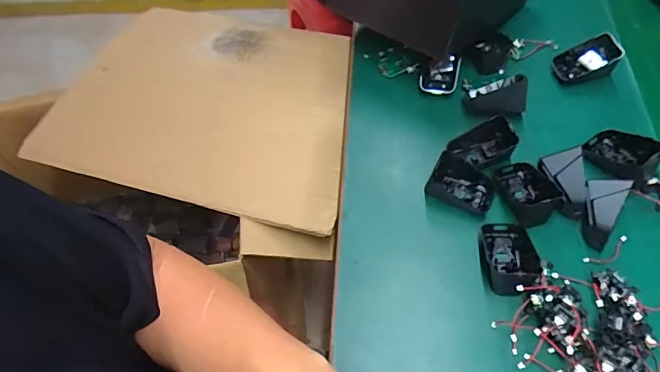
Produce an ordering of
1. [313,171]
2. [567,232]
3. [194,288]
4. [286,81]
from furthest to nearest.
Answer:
[286,81] > [313,171] > [567,232] > [194,288]

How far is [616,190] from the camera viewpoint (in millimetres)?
427

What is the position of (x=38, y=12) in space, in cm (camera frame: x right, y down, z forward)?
(-88.7, -52.7, 135.1)

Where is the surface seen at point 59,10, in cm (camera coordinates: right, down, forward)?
(-82.2, -53.2, 135.2)

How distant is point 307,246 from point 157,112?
1.052ft

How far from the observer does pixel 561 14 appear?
0.564 m

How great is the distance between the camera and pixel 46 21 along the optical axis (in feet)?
4.353

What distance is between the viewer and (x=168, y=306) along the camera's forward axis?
38.5 centimetres

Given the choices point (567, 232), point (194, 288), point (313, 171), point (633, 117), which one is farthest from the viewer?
point (313, 171)

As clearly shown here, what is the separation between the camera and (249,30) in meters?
0.813

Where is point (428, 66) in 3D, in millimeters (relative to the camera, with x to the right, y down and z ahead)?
(122, -148, 552)

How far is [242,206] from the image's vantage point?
2.035 feet

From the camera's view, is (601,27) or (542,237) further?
(601,27)

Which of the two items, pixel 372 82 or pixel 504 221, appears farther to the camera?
pixel 372 82

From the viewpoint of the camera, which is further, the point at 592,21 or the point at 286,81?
the point at 286,81

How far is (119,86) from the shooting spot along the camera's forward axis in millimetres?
714

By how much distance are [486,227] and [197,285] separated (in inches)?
11.39

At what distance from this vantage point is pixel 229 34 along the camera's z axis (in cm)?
80.3

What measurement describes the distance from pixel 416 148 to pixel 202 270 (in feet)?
0.912

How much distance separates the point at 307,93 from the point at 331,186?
7.10 inches

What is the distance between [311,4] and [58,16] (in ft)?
2.679

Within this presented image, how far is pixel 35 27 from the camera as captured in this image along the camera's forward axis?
1320 mm

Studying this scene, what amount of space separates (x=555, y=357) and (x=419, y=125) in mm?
287
